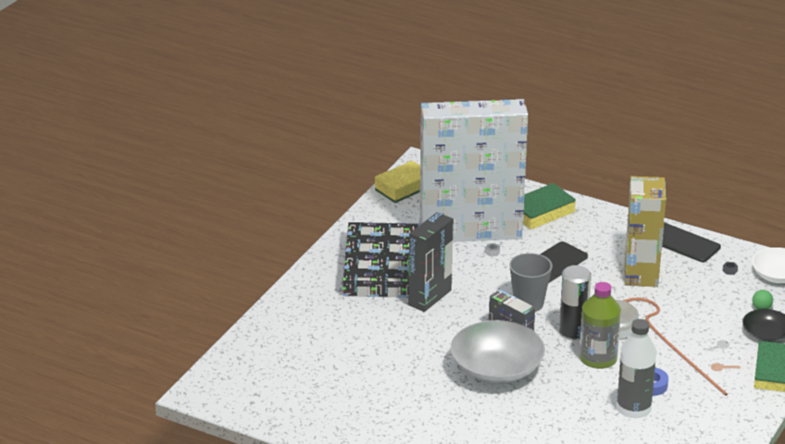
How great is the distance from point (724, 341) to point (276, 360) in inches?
32.03

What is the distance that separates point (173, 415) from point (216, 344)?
199 millimetres

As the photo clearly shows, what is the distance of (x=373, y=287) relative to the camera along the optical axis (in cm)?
427.8

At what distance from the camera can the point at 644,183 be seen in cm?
425.6

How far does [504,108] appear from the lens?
4.313 m

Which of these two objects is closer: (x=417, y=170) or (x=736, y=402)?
(x=736, y=402)

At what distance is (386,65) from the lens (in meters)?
6.272

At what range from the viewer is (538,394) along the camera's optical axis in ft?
13.276

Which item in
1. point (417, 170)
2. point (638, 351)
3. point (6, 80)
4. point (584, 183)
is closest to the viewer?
point (638, 351)

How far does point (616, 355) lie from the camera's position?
4.117m

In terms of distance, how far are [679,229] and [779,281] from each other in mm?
252

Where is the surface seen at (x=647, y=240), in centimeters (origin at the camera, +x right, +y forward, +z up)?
(47.3, 426.4, -3.4)

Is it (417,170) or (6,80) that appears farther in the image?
(6,80)

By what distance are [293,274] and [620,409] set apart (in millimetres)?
720

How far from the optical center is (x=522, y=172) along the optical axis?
4368mm

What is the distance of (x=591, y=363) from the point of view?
4.106 m

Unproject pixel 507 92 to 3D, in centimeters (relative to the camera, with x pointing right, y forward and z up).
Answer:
(30.9, 615.4, 34.8)
